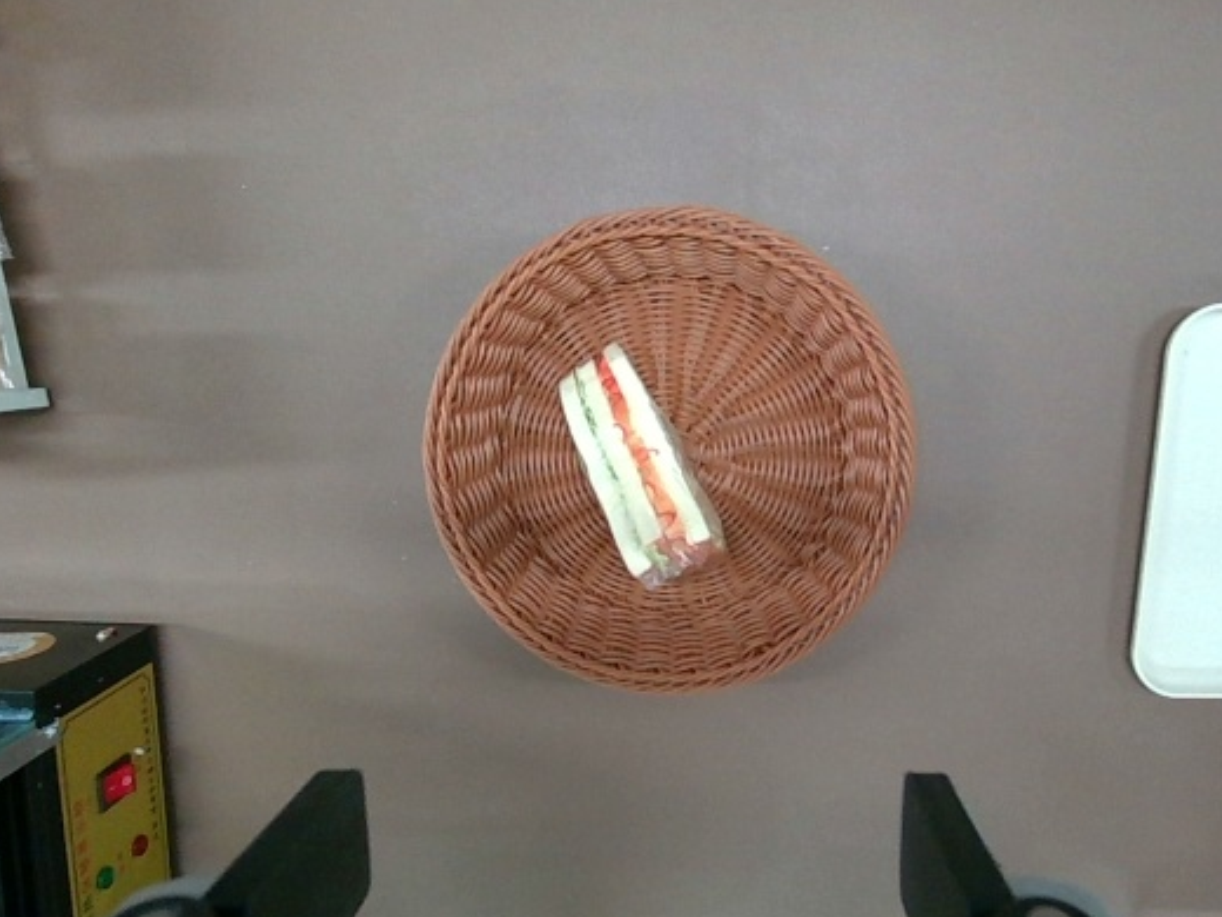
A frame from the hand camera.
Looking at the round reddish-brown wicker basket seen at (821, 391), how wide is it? 29.2 cm
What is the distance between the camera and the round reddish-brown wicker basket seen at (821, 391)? 58.0 cm
